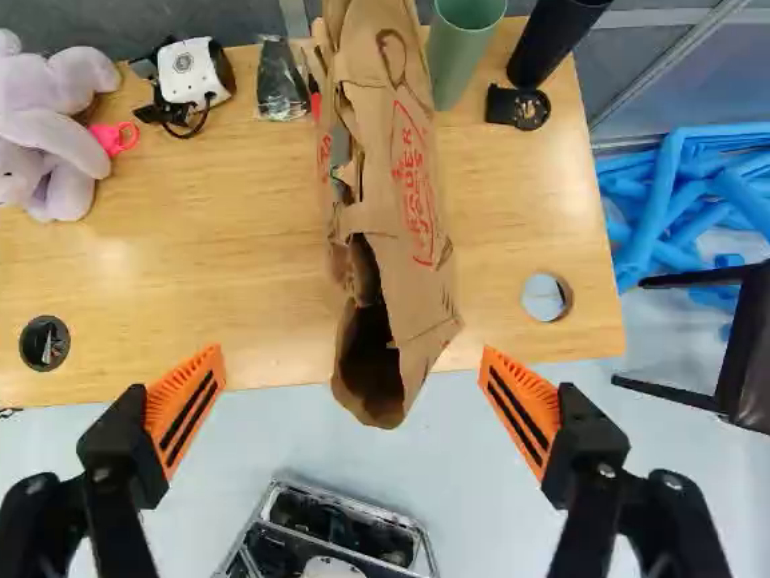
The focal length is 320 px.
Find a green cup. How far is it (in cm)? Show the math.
Location: (461, 34)
Edges: (430, 25), (484, 52)
Size in the image = √((484 − 430)² + (52 − 25)²) = 60 px
True size ≈ 7.8 cm
Distance = focal length × true size / size in the image = 320 × 7.8 / 60 = 41.6 cm
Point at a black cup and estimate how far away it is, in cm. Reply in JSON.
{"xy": [563, 18], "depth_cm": 40.3}
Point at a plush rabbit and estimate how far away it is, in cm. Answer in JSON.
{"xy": [30, 130], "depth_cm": 41.1}
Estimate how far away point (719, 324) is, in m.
1.155
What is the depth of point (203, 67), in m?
0.502
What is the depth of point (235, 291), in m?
0.528
